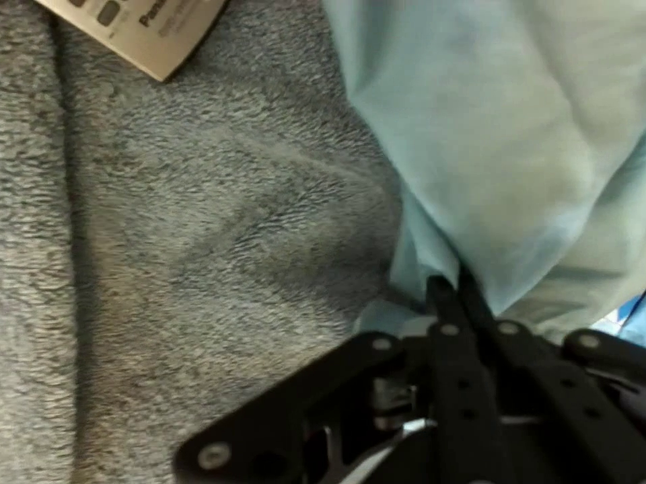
Q: In this picture, how far from the camera is the spot at pixel (267, 251)? Use a full sentence.
A: Measured from the camera, the spot at pixel (267, 251) is 22.9 cm away.
Q: Determine whether the spot at pixel (622, 53) or the spot at pixel (635, 456) is closer to the camera. Use a full sentence.
A: The nearer to the camera, of the spot at pixel (622, 53) and the spot at pixel (635, 456), is the spot at pixel (635, 456).
Q: Which object lies further away from the lens, the spot at pixel (478, 136) or the spot at pixel (329, 282)? Use a full sentence.
A: Comparing the spot at pixel (329, 282) and the spot at pixel (478, 136), the more distant object is the spot at pixel (329, 282).
Q: Need depth of the spot at pixel (86, 119) from the camera. Use a full sentence.
A: In this image, the depth of the spot at pixel (86, 119) is roughly 19.3 cm.
